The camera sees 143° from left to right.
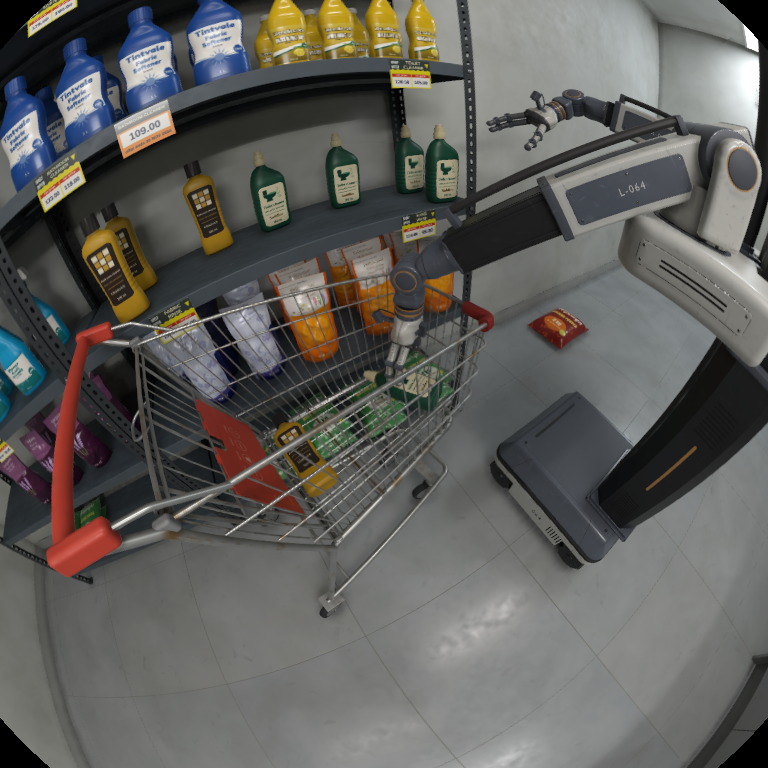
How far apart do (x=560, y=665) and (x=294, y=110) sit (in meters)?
1.94

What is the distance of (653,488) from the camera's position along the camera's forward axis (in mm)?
529

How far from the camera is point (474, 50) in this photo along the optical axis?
24.13 inches

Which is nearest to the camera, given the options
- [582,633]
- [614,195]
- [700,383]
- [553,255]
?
[614,195]

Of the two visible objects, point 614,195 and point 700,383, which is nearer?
point 614,195

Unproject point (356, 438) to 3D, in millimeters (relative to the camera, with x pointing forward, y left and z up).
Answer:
(1143, 104, -206)

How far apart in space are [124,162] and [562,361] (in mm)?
2052

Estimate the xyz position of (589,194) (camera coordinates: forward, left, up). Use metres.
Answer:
(0.286, -0.272, 0.250)

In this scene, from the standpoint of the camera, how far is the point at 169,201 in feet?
1.96

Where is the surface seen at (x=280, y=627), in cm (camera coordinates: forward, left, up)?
(81.2, 37.1, -87.3)

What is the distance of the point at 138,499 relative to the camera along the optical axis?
1.01 meters

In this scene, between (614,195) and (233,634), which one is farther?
(233,634)

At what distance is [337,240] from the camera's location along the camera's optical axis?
0.61m

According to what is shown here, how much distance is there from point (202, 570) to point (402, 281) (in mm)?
1308

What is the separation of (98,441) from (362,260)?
95.9 cm

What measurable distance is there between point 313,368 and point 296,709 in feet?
3.90

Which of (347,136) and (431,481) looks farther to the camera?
(431,481)

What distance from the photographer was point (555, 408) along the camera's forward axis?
40.84 inches

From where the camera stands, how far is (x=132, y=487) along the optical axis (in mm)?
1046

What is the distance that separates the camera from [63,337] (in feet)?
1.63

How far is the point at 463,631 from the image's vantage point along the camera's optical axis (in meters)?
0.77

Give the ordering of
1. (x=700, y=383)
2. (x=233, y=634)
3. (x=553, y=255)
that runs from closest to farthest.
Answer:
(x=700, y=383), (x=233, y=634), (x=553, y=255)

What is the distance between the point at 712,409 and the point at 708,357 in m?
0.13
